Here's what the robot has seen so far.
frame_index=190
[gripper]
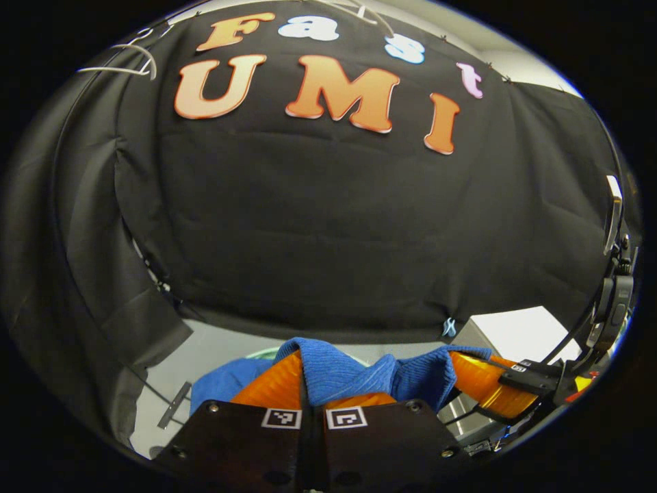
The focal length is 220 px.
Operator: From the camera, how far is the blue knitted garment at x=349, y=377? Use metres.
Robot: 0.099 m
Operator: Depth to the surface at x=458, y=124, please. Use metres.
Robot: 0.551 m
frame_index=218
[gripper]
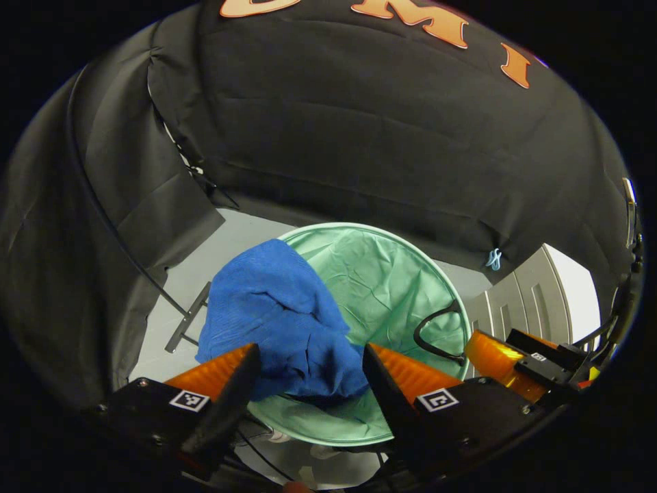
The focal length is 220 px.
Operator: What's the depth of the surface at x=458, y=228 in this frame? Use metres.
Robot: 0.776 m
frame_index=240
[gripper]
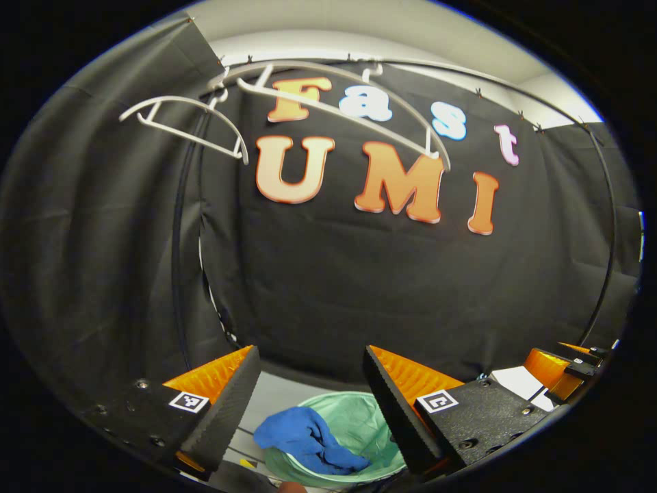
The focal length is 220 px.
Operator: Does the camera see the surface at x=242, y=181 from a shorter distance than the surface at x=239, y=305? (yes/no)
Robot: yes
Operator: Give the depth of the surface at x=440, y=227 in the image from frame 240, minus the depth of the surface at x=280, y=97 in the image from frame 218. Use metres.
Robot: 0.256 m
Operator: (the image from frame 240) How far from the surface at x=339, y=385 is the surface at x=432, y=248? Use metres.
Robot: 0.933 m
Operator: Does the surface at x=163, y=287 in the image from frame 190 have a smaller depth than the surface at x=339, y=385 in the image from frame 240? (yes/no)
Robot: yes
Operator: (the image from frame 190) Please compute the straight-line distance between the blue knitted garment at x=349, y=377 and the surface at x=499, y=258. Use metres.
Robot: 0.959 m
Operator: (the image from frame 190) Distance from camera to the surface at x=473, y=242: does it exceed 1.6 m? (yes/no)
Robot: no
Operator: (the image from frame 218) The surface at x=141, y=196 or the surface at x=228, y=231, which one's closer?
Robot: the surface at x=141, y=196
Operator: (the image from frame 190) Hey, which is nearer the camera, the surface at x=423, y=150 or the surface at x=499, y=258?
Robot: the surface at x=423, y=150
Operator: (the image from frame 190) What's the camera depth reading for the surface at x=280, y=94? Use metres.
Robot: 0.508 m
